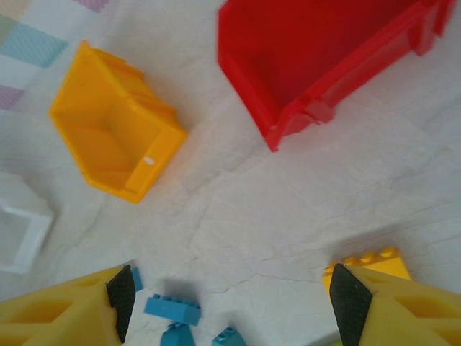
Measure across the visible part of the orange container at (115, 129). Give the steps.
Actual span ≈ 17.7 cm
Opposite edges: (60, 88), (167, 165)
Apparent span = √((167 − 60)² + (165 − 88)²) = 132 px
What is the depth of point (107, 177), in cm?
36.2
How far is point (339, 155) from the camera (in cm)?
26.4
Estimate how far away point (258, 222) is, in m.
0.306
